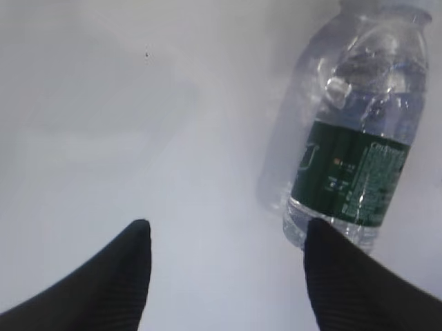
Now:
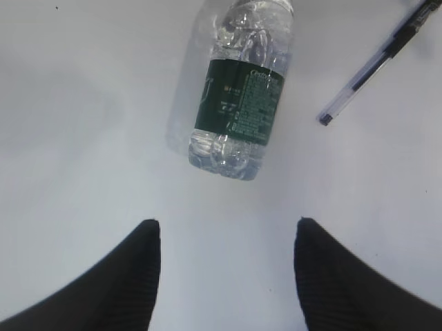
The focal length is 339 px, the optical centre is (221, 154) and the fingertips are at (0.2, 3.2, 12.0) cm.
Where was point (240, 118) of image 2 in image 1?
[353, 199]
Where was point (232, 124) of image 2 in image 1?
[342, 205]
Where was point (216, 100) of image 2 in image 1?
[322, 173]
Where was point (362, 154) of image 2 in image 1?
out of view
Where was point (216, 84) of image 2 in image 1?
[323, 154]
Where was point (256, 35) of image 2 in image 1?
[377, 100]
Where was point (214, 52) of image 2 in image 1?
[320, 110]
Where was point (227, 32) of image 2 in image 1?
[338, 92]
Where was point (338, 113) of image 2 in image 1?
out of view
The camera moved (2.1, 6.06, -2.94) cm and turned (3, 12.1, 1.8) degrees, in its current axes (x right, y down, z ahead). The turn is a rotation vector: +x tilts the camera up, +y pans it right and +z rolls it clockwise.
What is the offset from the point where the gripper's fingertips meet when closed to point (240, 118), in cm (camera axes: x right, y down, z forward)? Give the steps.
Same point in image 1: (353, 199)
Lens distortion: small
Without the rotation = (353, 199) rotated by (-3, -12.1, -1.8) degrees = (278, 211)
Disparity in y = 211 - 118 = 93 px
Pixels from centre = 211 - 154 = 57 px
Depth = (focal length × move down - pixels from centre × move ahead) / disparity = (339 × 6.06 - 57 × (-2.94)) / 93 = (2054.34 - (-167.58)) / 93 = 2221.92 / 93 = 23.9 cm
Right of the camera = (x - centre x) × depth / focal length = (240 - 221) × 23.9 / 339 = 1.3 cm
Down from the camera = (y - centre y) × depth / focal length = (118 - 154) × 23.9 / 339 = -2.5 cm
Offset = (right, down, depth) - fingertips = (1.3, -2.5, 23.9) - (0.2, 3.2, 12.0) = (1.1, -5.7, 11.9) cm
Between the fingers? no
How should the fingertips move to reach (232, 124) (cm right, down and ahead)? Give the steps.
Same point in image 1: (342, 205)
Lens distortion: small
Without the rotation = (342, 205) rotated by (-3, -12.1, -1.8) degrees = (268, 218)
Disparity in y = 218 - 124 = 94 px
Pixels from centre = 218 - 154 = 64 px
Depth = (focal length × move down - pixels from centre × move ahead) / disparity = (339 × 6.06 - 64 × (-2.94)) / 94 = (2054.34 - (-188.16)) / 94 = 2242.5 / 94 = 23.9 cm
Right of the camera = (x - centre x) × depth / focal length = (232 - 221) × 23.9 / 339 = 0.8 cm
Down from the camera = (y - centre y) × depth / focal length = (124 - 154) × 23.9 / 339 = -2.1 cm
Offset = (right, down, depth) - fingertips = (0.8, -2.1, 23.9) - (0.2, 3.2, 12.0) = (0.6, -5.3, 11.9) cm
Between the fingers? no
